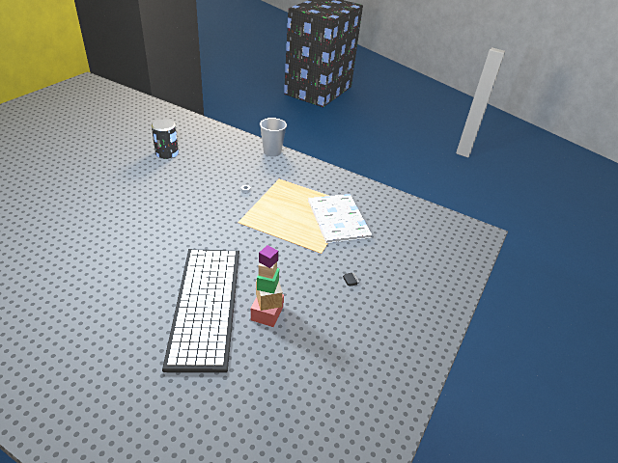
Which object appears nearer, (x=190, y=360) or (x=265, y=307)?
(x=190, y=360)

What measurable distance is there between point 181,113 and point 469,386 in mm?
1487

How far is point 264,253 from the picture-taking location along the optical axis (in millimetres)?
983

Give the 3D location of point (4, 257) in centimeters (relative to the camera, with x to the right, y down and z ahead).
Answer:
(-75.0, 6.3, 117.9)

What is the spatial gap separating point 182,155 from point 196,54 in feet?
4.279

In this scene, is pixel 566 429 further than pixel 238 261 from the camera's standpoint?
Yes

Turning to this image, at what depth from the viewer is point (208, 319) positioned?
3.483 ft

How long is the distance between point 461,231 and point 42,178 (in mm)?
1250

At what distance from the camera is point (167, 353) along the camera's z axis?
39.02 inches

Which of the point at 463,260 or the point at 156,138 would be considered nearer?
the point at 463,260

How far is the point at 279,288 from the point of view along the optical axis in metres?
1.048

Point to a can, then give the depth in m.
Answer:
[165, 139], 1.513 m

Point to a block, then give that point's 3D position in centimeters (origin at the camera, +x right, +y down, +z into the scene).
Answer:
[267, 283], at (-8.7, 11.0, 101.7)

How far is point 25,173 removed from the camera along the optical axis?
1446 mm

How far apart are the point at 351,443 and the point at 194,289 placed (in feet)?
1.611

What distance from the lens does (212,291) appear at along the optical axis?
112.5 centimetres

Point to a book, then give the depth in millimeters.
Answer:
(339, 218), 1376 millimeters

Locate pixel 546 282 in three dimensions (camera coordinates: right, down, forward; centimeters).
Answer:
(110.7, 23.7, 223.5)

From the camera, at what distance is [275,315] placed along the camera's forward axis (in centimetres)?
107.0

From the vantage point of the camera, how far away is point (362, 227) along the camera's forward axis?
4.445 feet
